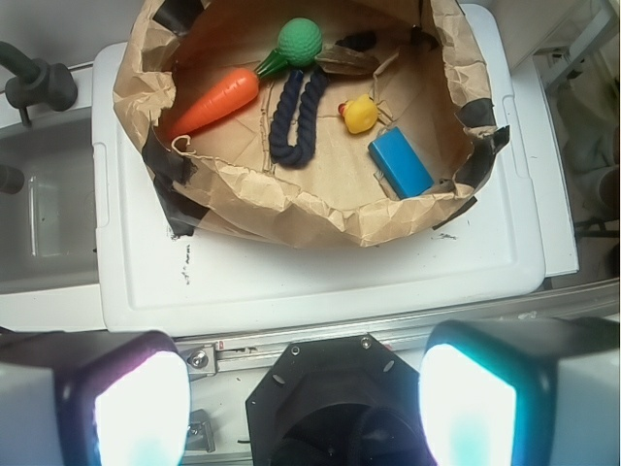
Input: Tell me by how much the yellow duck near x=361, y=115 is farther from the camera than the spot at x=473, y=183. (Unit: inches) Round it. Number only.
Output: 3
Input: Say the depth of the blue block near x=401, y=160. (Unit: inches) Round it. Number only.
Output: 11
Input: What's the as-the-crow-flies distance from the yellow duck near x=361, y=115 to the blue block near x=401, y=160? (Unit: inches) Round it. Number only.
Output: 2
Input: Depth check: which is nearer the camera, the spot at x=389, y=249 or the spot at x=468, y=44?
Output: spot at x=468, y=44
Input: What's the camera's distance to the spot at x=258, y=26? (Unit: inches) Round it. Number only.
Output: 11
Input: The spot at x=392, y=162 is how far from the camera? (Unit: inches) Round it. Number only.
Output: 11
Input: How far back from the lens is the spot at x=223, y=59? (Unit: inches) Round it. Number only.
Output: 12
